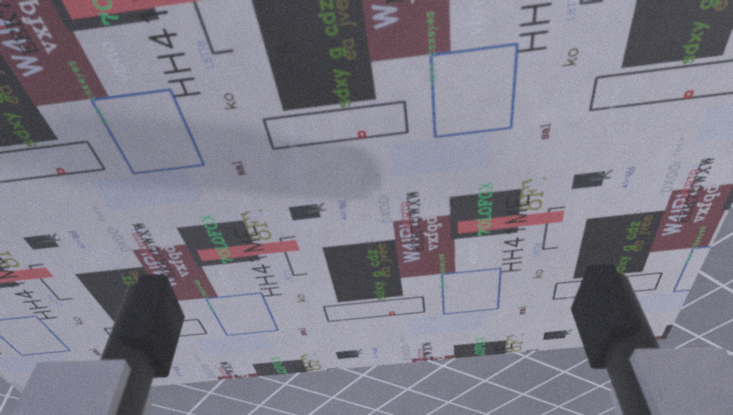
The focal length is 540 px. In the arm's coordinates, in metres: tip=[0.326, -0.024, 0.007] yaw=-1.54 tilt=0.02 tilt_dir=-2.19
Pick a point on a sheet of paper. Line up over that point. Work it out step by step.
Sheet of paper: pixel (353, 173)
Spot straight below the gripper: (371, 195)
Gap right in the picture ≈ -0.006 m
Gap up in the picture ≈ 0.010 m
Picture right, in the arm's axes = (cos(yaw), sin(yaw)) = (cos(-1.54), sin(-1.54)) = (0.031, -1.000)
Picture up, in the arm's axes = (-sin(yaw), cos(yaw)) = (1.000, 0.031)
Move = gap right × picture right + gap up × picture up = -0.006 × (0.031, -1.000) + 0.010 × (1.000, 0.031) = (0.010, 0.006) m
New position = tip + move = (0.326, -0.024) + (0.010, 0.006) = (0.336, -0.018) m
Distance to move = √(0.010² + 0.006²) = 0.012 m
Already lined up (within 0.02 m)? 0.012 < 0.02, so yes
